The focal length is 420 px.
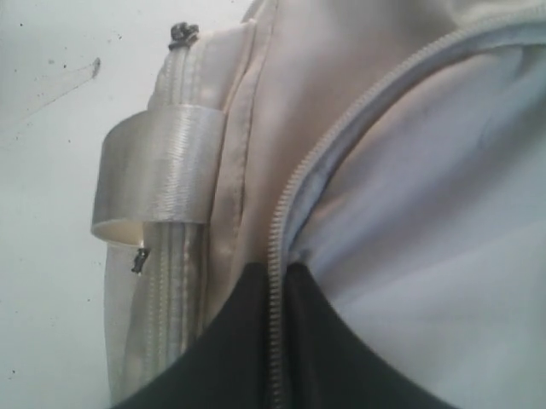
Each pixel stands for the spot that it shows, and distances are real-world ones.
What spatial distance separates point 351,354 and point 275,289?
0.104ft

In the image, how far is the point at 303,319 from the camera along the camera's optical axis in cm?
8.7

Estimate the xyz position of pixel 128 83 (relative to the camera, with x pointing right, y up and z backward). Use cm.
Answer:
(-10.1, 7.4, -29.8)

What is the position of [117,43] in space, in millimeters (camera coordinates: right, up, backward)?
(-112, 105, -307)

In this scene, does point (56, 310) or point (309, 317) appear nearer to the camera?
point (309, 317)

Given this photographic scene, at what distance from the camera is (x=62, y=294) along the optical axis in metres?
0.258

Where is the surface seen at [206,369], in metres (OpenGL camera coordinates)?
(-0.011, -0.030, -0.070)

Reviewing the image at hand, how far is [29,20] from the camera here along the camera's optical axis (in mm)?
310

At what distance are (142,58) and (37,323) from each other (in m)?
0.188

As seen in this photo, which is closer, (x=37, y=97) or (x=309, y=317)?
(x=309, y=317)

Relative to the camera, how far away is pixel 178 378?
0.067 m

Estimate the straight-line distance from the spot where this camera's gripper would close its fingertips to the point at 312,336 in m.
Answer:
0.040

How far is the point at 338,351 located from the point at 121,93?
0.874ft

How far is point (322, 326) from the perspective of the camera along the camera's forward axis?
0.084m

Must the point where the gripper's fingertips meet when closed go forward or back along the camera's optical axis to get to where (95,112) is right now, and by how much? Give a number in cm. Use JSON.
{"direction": "forward", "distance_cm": 17.0}

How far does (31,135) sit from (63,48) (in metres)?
0.067

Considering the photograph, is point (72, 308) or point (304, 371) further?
point (72, 308)

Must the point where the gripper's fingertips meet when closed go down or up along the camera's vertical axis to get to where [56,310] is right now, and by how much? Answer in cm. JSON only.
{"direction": "down", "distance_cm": 4.0}

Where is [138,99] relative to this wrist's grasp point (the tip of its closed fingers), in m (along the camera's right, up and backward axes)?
(-0.095, 0.095, -0.174)

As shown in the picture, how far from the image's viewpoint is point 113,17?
12.34 inches

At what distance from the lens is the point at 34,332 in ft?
0.829

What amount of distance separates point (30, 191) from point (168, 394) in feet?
0.853

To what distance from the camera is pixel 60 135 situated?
28.7 cm

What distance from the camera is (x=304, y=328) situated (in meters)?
0.084
